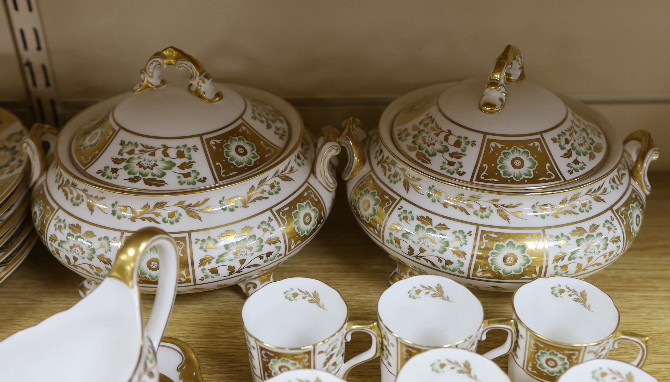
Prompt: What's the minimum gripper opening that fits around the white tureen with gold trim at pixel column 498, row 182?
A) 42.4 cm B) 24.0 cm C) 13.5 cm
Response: B) 24.0 cm

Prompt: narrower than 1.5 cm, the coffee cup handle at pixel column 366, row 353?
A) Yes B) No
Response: B) No

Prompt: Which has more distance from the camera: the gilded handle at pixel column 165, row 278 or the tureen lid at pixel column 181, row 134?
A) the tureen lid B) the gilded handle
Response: A) the tureen lid

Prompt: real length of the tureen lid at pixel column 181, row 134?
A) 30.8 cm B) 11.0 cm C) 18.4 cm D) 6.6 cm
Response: C) 18.4 cm

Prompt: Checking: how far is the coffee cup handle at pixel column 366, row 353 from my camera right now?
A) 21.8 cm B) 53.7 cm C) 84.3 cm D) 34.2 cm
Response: B) 53.7 cm

